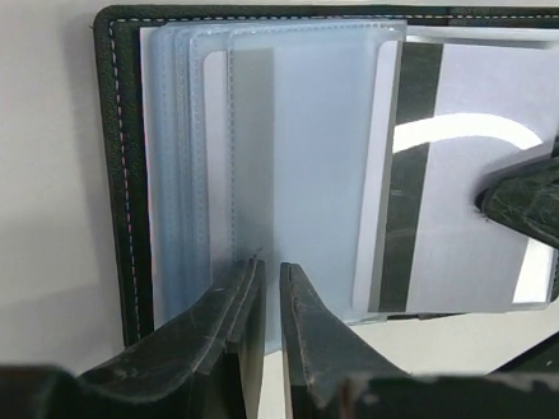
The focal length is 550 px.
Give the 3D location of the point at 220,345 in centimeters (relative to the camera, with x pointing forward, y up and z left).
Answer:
(8.9, -2.2, 0.9)

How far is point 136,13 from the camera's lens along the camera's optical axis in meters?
0.12

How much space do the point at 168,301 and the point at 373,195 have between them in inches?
2.50

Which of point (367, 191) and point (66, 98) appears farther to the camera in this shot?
point (367, 191)

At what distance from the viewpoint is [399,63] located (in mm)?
147

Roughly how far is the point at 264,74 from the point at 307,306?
0.195 feet

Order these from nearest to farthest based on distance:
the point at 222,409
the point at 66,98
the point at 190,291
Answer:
the point at 222,409, the point at 66,98, the point at 190,291

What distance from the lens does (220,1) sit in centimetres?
13.7

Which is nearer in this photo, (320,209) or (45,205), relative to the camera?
(45,205)

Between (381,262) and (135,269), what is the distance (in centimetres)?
7.1

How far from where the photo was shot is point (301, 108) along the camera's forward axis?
141 millimetres

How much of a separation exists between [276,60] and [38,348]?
94 mm

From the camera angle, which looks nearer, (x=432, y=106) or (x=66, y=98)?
(x=66, y=98)

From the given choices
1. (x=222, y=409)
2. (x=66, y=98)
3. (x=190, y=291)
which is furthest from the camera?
(x=190, y=291)

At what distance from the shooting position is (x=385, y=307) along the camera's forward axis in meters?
0.17

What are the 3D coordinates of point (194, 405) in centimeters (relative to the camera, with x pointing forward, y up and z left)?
(6.8, -2.4, 1.0)

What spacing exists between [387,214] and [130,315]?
0.08 meters

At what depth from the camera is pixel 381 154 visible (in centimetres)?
15.3

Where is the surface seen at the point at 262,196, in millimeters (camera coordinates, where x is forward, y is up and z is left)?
(145, 3, 4)

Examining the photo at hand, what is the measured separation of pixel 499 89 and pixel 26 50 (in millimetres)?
123

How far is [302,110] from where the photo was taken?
0.464ft

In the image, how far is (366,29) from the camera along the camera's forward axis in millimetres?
141

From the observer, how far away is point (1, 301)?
133 mm
